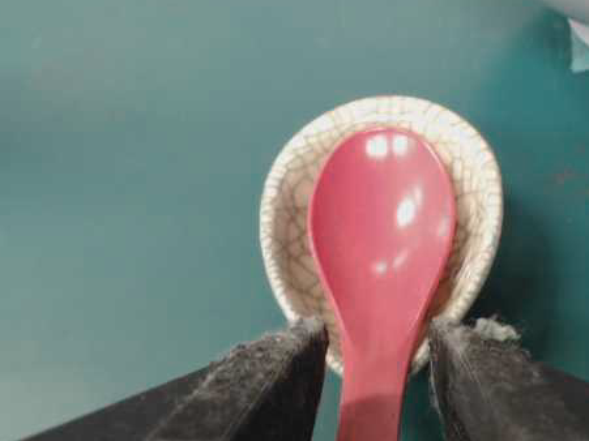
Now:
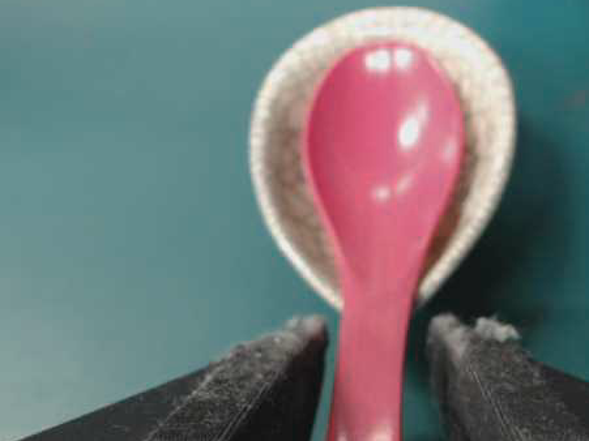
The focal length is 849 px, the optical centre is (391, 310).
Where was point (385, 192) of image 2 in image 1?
[384, 266]
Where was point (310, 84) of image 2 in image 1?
[314, 166]
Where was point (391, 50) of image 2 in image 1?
[389, 135]
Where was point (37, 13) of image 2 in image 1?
[62, 98]
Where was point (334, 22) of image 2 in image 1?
[338, 109]
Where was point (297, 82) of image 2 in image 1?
[302, 165]
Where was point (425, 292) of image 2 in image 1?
[420, 359]
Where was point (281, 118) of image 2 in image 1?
[288, 197]
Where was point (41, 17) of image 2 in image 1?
[66, 102]
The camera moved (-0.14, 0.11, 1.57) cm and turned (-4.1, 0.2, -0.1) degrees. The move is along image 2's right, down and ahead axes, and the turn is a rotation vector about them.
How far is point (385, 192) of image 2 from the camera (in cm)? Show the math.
Match in image 1: (384, 266)
Lens distortion: small
Corrected for the turn = (384, 266) rotated by (4.1, -0.2, 0.1) degrees = (381, 205)
Shift in y = 205 - 192 = 13 px
Pixels from centre = 205 - 310 = -105 px
Depth = (focal length × move down - pixels from centre × move ahead) / shift = (849 × 0.11 - (-105) × 1.57) / 13 = (93.39 - (-164.85)) / 13 = 258.24 / 13 = 19.9 cm
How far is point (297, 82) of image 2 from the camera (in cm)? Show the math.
Match in image 1: (302, 165)
Lens distortion: small
Corrected for the turn = (302, 165) rotated by (4.1, -0.2, 0.1) degrees = (298, 101)
Shift in y = 101 - 82 = 19 px
Pixels from centre = 101 - 310 = -209 px
Depth = (focal length × move down - pixels from centre × move ahead) / shift = (849 × 0.11 - (-209) × 1.57) / 19 = (93.39 - (-328.13)) / 19 = 421.52 / 19 = 22.2 cm
